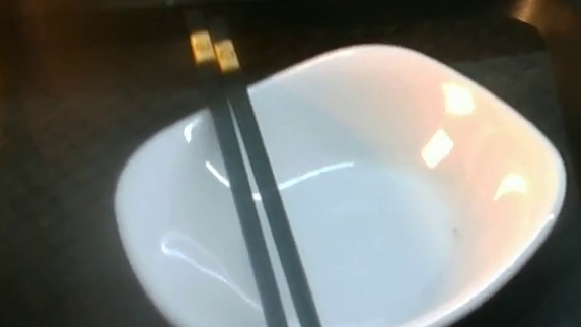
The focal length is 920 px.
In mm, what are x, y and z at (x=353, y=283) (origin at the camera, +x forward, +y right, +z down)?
(295, 20, 38)

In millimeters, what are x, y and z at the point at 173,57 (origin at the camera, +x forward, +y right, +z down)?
(406, -49, -45)

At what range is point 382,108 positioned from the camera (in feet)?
1.069

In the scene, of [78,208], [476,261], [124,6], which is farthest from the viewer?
[124,6]

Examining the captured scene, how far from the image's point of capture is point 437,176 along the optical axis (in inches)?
12.43

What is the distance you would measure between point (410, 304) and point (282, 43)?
155 mm

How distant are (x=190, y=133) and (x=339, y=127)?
0.052 metres

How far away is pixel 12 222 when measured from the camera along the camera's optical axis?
349mm

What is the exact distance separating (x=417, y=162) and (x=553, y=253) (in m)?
0.059

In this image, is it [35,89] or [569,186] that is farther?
[35,89]

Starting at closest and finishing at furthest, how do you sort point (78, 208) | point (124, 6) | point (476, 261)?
point (476, 261), point (78, 208), point (124, 6)

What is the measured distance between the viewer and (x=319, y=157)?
1.083 ft

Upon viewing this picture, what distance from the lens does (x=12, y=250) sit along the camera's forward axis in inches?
13.36

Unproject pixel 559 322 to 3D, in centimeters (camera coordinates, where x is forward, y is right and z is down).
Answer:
(27.0, 8.1, 4.8)

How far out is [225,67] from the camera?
0.340 meters

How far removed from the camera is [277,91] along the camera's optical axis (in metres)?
0.329

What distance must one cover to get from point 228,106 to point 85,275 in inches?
2.91

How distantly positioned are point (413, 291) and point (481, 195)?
3.9 cm

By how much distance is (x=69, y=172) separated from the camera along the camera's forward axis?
364mm

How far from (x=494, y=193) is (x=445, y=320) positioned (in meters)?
0.063

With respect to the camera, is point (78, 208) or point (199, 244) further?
point (78, 208)

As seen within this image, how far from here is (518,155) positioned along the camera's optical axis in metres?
0.287

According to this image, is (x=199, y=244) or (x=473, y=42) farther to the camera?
(x=473, y=42)
